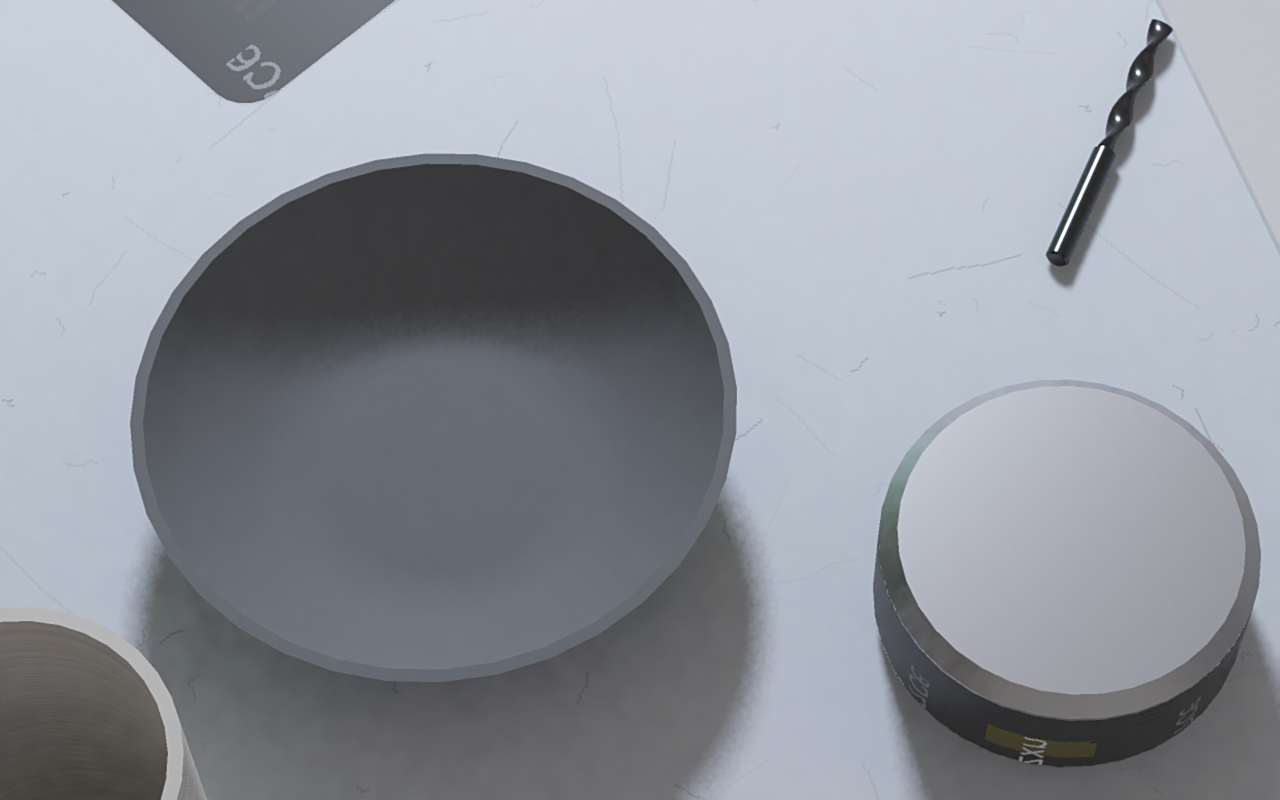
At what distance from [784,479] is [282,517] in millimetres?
119

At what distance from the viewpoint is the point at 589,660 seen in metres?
0.74

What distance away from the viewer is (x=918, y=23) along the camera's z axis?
0.83 metres

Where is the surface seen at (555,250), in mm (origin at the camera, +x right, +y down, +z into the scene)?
(-20, -36, 775)

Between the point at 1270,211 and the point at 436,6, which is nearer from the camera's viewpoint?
the point at 436,6

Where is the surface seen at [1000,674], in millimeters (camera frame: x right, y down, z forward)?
(78, 60, 698)

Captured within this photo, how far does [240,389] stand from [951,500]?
0.565 feet

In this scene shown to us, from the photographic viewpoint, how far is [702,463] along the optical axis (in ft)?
2.42

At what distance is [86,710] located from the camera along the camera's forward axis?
2.188 feet

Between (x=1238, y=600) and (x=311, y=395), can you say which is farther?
(x=311, y=395)

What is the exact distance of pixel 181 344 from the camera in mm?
754

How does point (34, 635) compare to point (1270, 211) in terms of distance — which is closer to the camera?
point (34, 635)

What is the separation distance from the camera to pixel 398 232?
0.78 metres

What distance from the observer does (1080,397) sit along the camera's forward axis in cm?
73.2

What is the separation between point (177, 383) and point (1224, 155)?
0.27m

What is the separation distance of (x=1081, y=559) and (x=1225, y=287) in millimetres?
108

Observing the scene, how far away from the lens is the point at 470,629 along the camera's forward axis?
2.411 feet
